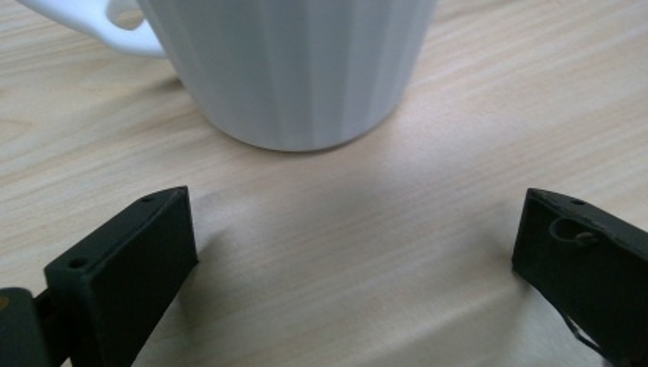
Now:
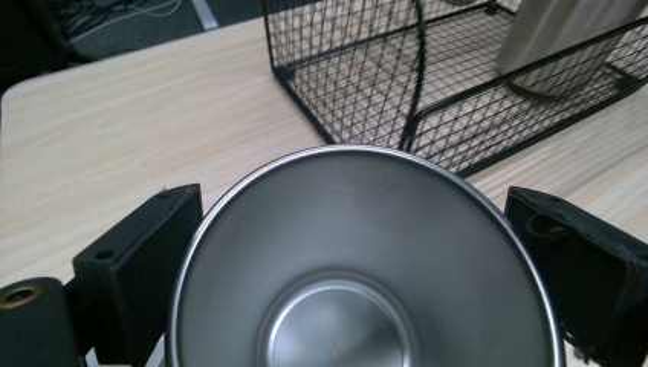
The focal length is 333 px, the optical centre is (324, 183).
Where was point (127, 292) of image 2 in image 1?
on the gripper
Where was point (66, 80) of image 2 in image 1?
out of view
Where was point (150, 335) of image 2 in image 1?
on the gripper
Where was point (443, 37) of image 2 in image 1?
out of view
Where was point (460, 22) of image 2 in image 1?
out of view
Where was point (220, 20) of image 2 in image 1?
out of view
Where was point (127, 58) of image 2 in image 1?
out of view
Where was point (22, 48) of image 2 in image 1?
out of view
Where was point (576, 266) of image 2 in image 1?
on the gripper
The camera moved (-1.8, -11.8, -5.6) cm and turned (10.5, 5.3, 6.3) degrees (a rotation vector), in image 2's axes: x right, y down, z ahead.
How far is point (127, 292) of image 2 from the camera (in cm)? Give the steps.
In image 1: it moves with the camera, so can't triangulate
Estimated depth ≈ 6.1 cm
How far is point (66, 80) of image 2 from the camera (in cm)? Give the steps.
In image 1: out of view, so can't triangulate
Estimated depth ≈ 34.5 cm
